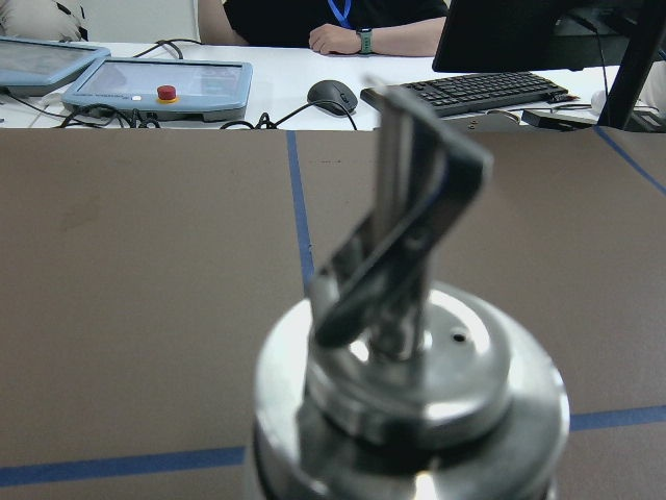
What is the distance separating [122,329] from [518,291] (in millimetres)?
292

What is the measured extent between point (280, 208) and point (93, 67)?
67.0cm

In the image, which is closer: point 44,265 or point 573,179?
point 44,265

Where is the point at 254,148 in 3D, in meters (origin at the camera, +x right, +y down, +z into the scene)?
(-0.088, -0.110, 0.532)

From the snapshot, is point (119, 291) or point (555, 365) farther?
point (119, 291)

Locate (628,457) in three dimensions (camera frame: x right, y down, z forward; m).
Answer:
(0.167, 0.119, 0.272)

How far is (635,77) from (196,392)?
2.318 feet

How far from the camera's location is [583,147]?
0.60 metres

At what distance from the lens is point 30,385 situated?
27.9cm

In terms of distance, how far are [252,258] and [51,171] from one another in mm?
236

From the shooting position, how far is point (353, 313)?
0.489 feet

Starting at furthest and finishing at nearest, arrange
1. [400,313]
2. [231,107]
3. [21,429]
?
[231,107] → [21,429] → [400,313]

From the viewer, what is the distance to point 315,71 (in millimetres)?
1055

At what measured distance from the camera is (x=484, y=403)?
0.477 ft

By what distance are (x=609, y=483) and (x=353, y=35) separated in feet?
3.66

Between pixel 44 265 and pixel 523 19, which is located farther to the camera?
pixel 523 19

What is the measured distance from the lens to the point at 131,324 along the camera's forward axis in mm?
321

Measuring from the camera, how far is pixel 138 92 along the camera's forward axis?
32.25 inches

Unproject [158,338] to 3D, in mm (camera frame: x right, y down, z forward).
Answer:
(-115, 59, 314)

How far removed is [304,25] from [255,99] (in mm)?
433

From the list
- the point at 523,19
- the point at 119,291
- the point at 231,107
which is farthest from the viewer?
the point at 231,107

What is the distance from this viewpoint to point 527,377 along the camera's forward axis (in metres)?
0.17

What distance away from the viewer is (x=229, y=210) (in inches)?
17.09
